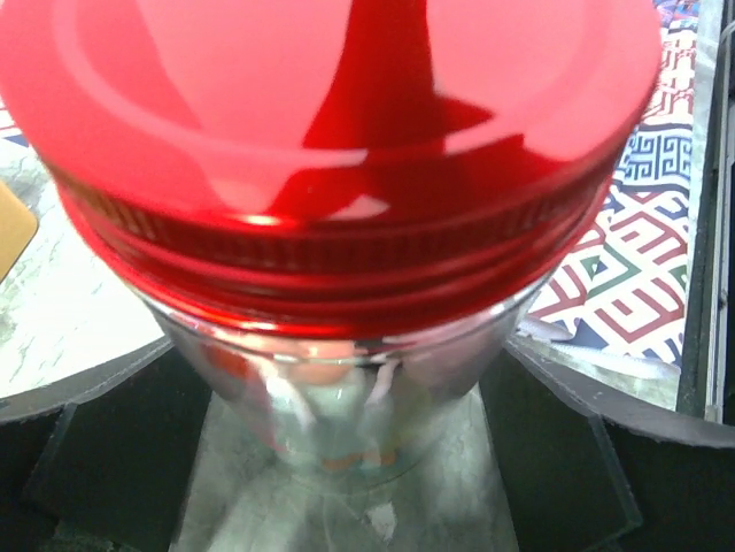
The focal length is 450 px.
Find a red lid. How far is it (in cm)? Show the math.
Location: (317, 167)
Endpoints: (51, 168), (611, 168)
Apparent size = 611 - 51 = 560 px
True size ≈ 5.6 cm
Depth = focal length × true size / apparent size = 450 × 5.6 / 560 = 4.5 cm
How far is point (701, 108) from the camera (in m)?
0.22
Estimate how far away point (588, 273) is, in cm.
16.0
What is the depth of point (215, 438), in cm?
13.6
